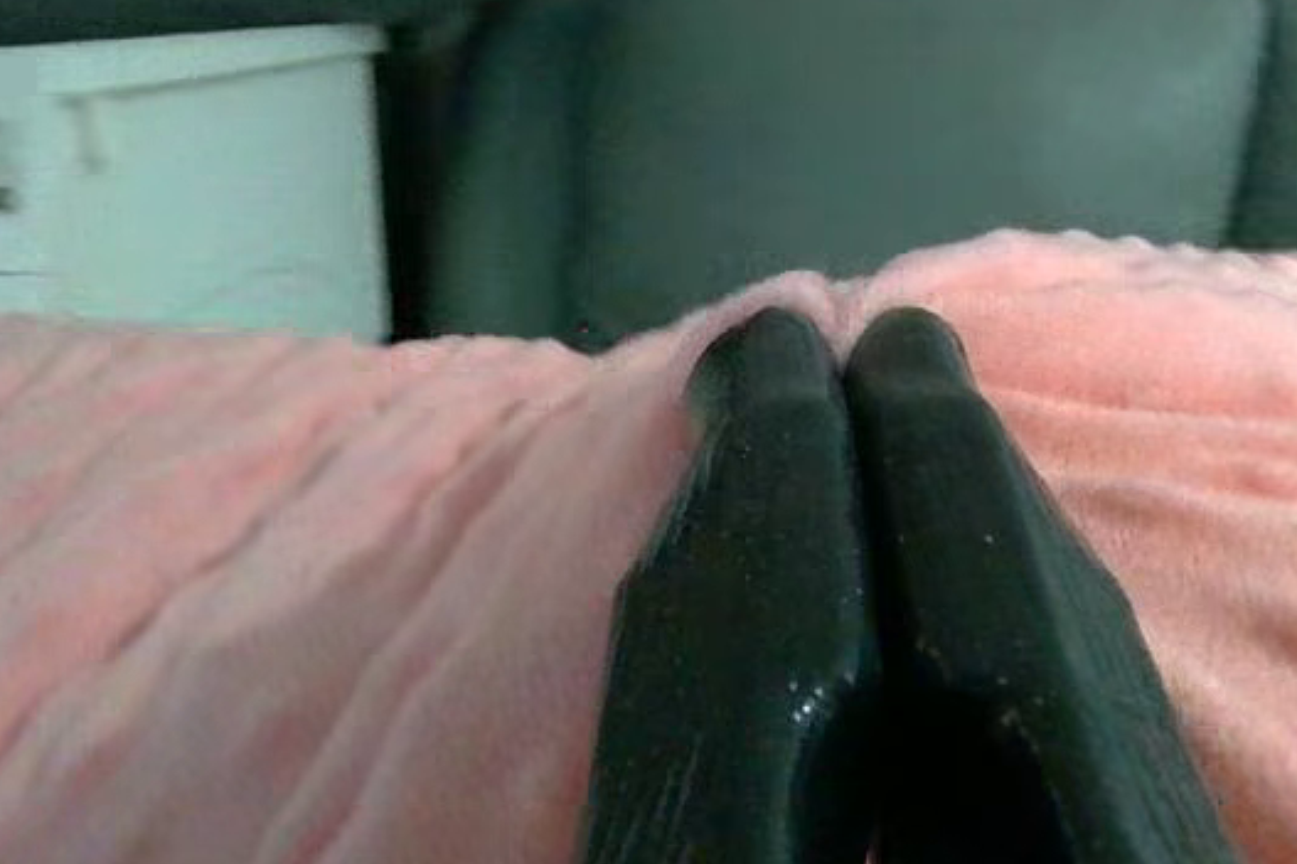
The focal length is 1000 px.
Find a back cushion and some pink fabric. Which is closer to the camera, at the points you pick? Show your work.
Back cushion: pixel (813, 97), depth: about 80.6 cm
Pink fabric: pixel (207, 552), depth: about 17.6 cm
Comparison: 17.6 < 80.6
Closer to the camera: pink fabric
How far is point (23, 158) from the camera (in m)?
0.469
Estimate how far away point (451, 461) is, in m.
0.176
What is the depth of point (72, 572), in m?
0.173
